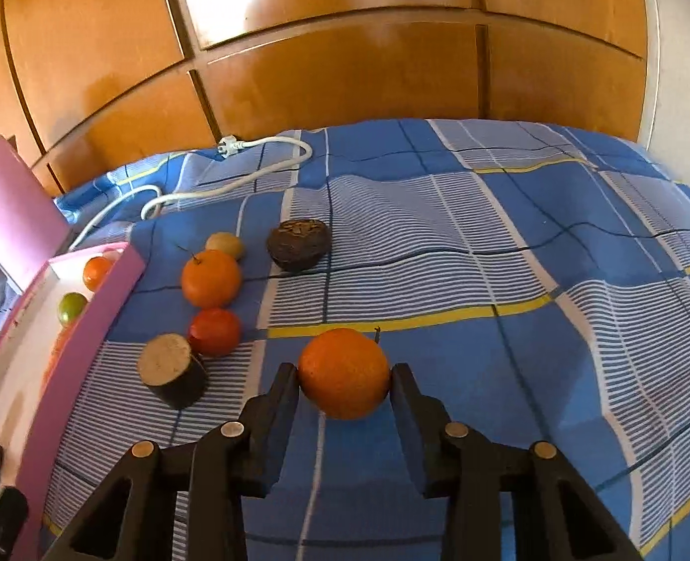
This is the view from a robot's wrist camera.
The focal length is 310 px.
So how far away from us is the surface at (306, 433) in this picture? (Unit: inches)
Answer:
Maybe 4.8 inches.
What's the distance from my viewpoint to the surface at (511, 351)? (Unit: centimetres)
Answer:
It's 13.1 centimetres away.
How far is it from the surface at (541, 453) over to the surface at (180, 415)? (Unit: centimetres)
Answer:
Best guess: 16.3 centimetres.
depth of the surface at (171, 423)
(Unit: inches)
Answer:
Somewhere near 5.2 inches.
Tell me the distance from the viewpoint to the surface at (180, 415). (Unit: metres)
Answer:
Looks like 0.135 metres.
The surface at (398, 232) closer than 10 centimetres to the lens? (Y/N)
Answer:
N.
